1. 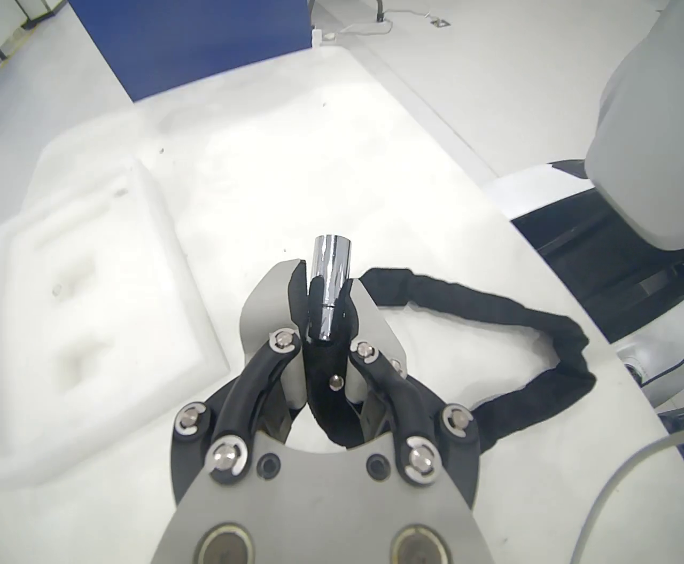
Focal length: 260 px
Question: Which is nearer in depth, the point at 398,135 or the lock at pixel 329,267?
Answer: The lock at pixel 329,267

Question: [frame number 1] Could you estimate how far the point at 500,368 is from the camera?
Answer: 0.195 m

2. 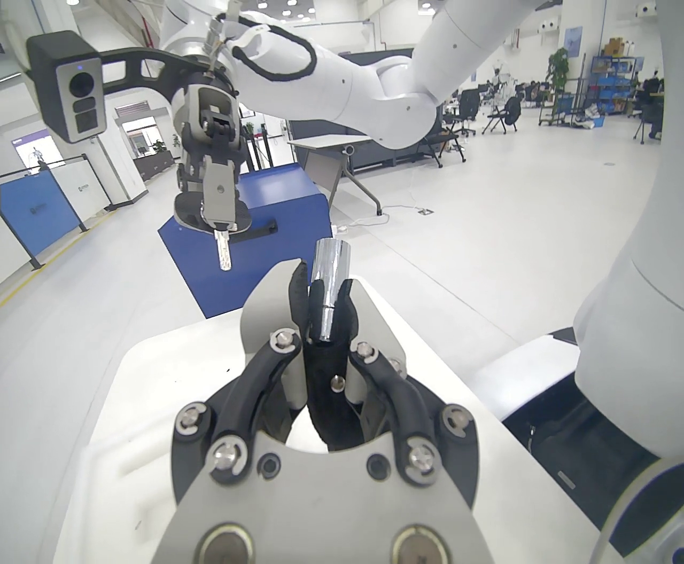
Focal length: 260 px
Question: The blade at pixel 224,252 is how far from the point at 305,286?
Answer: 0.103 m

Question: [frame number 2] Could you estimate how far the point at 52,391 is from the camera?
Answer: 1.294 m

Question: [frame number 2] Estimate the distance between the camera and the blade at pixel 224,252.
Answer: 0.197 m

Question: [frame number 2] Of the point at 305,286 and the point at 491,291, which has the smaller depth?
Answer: The point at 305,286

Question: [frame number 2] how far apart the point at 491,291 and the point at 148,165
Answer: 7.514 m

